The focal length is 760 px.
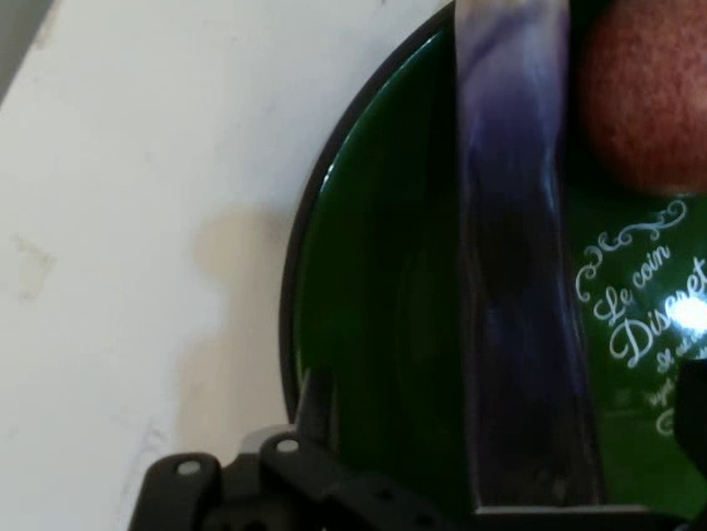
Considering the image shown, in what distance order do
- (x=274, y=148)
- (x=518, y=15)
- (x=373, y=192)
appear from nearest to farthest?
(x=518, y=15), (x=373, y=192), (x=274, y=148)

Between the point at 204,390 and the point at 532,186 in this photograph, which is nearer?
the point at 532,186

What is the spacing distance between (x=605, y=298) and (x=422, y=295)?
58 millimetres

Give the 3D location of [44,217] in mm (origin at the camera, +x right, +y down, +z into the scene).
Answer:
(-111, -17, 276)

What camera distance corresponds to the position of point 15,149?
0.913 feet

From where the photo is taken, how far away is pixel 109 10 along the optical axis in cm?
27.2

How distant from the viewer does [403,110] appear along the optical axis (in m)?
0.234

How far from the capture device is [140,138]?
27.0 cm

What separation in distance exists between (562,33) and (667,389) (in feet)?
0.379

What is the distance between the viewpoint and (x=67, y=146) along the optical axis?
0.275m

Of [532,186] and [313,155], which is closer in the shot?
[532,186]

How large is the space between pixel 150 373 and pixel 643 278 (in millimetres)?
168

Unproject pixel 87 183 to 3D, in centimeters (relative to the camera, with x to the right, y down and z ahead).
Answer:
(-9.5, -2.9, 27.4)

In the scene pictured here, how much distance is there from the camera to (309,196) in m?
0.237

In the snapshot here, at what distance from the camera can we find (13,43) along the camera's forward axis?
278mm

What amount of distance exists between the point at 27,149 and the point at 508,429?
19.6 cm

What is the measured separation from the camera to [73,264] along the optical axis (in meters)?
0.274

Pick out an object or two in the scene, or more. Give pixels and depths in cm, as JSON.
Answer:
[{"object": "eggplant", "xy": [519, 279], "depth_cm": 19.7}]
